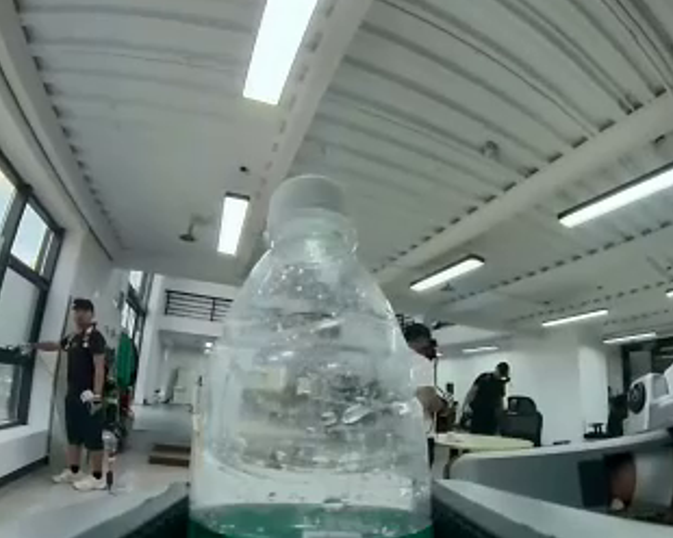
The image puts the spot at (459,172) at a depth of 2.67m.
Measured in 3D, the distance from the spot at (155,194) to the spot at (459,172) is 2.83m.
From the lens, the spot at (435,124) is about 2.22m away.
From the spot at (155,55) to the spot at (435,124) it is 1.83m.
